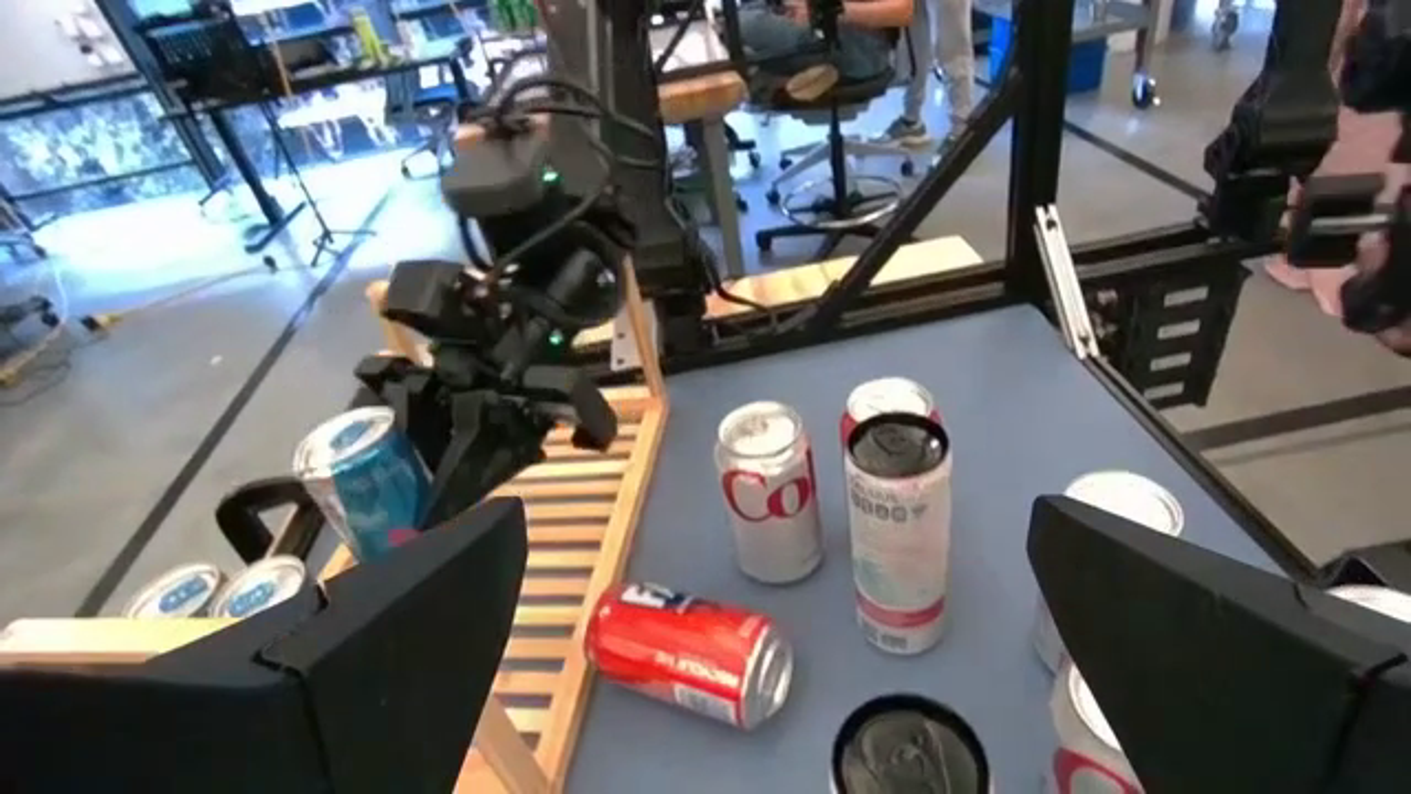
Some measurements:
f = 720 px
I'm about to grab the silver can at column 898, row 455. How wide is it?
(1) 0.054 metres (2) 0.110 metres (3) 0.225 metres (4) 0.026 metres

(1)

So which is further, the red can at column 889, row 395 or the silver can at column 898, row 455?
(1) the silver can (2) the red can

(2)

